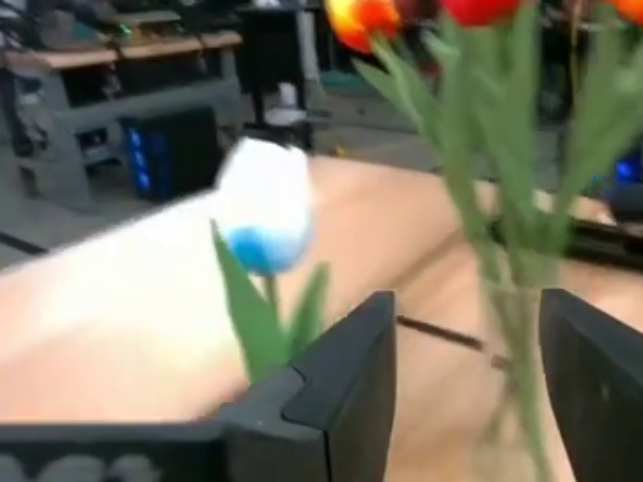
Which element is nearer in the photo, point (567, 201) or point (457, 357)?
point (567, 201)

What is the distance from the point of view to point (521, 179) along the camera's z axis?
0.246 metres

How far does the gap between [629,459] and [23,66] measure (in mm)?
3643

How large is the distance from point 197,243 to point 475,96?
0.696 feet

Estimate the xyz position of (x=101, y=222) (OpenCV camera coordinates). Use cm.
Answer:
(-109.0, -10.0, 313.8)

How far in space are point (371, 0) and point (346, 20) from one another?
1.6 centimetres

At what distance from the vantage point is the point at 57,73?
3.186 metres

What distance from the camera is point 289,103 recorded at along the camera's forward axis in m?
4.892

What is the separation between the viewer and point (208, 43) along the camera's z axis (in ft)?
11.931

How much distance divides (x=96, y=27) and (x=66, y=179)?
87.1cm

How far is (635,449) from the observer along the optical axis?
0.065 meters

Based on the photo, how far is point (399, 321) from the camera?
553 millimetres

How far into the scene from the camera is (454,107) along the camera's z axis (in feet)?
0.850

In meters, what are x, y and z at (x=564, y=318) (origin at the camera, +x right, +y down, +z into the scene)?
(0.038, 0.012, 0.086)

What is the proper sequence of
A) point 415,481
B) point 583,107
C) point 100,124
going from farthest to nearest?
point 100,124, point 415,481, point 583,107

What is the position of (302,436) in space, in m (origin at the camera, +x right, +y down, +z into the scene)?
(-0.002, 0.019, 0.059)

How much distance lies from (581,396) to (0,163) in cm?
441.5

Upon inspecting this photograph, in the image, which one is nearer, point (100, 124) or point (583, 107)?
point (583, 107)

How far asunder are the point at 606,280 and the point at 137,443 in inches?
24.55

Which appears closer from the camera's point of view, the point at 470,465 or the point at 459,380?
the point at 470,465

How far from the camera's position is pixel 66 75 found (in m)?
3.233

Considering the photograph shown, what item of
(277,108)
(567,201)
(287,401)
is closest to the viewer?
(287,401)

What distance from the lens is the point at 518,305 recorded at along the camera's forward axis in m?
0.292
